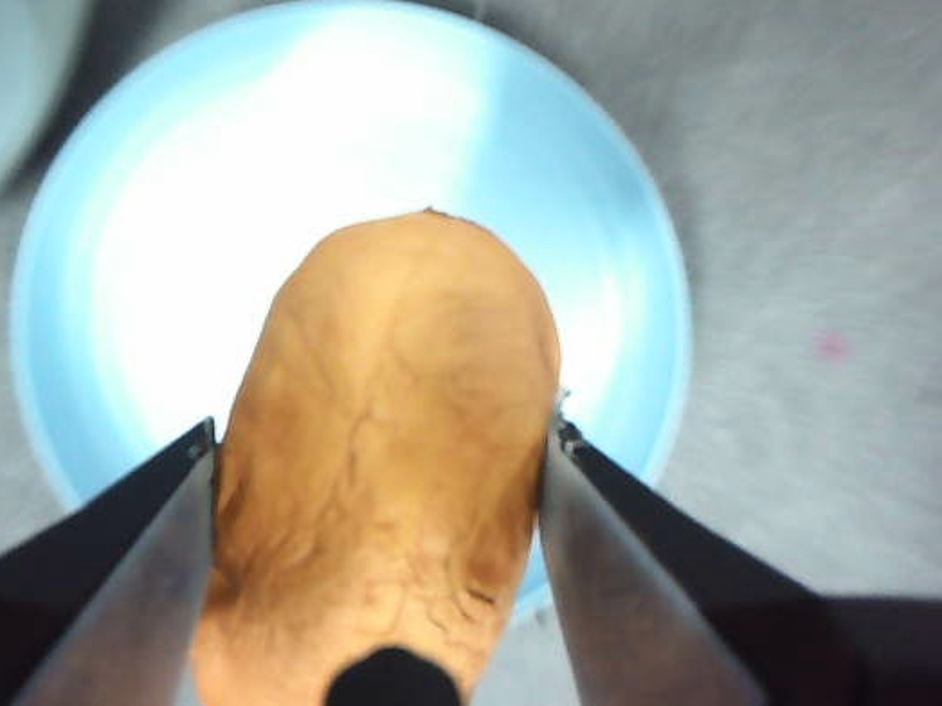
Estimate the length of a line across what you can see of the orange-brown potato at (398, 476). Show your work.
Real span ≈ 4.6 cm
Opposite edges: (224, 447), (537, 500)
Span in pixels = sqrt((537 - 224)^2 + (500 - 447)^2) = 317 px
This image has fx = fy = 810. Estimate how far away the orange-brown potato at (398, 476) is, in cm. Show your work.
Distance from the camera = focal length * real span / span in pixels = 810 * 4.6 / 317 = 11.8 cm
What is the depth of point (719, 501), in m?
0.29
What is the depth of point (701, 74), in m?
0.26
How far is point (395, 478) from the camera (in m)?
0.11
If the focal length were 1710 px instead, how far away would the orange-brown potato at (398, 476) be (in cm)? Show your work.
Distance from the camera = focal length * real span / span in pixels = 1710 * 4.6 / 317 = 24.8 cm
